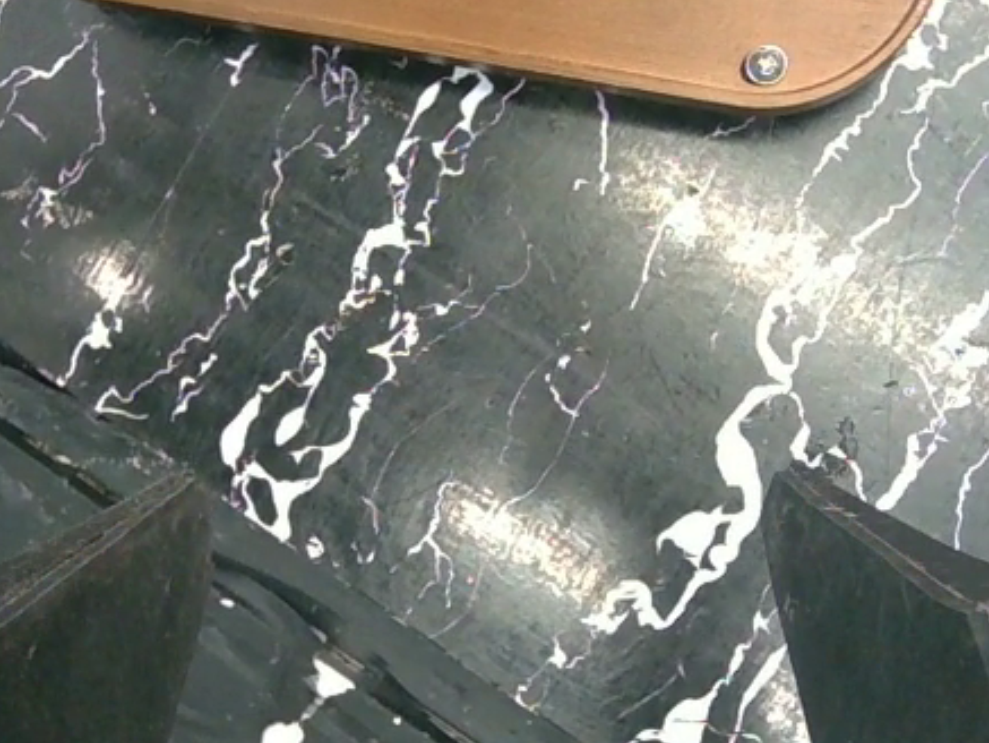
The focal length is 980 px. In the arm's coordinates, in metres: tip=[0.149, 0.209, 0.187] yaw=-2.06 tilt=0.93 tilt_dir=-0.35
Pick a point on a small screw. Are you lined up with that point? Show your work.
Small screw: pixel (763, 71)
Spot straight below the gripper: (570, 440)
Offset right in the picture ≈ 0.063 m
Offset up in the picture ≈ 0.108 m
Picture right, in the arm's axes = (cos(yaw), sin(yaw)) = (cos(-2.06), sin(-2.06)) = (-0.470, -0.883)
Picture up, in the arm's axes = (-sin(yaw), cos(yaw)) = (0.883, -0.470)
Move = offset right × picture right + offset up × picture up = 0.063 × (-0.470, -0.883) + 0.108 × (0.883, -0.470) = (0.066, -0.106) m
Target = tip + move = (0.149, 0.209) + (0.066, -0.106) = (0.215, 0.103) m
Distance to move = √(0.066² + (-0.106)²) = 0.125 m
Lined up (within 0.02 m)? 0.125 ≥ 0.02, so no
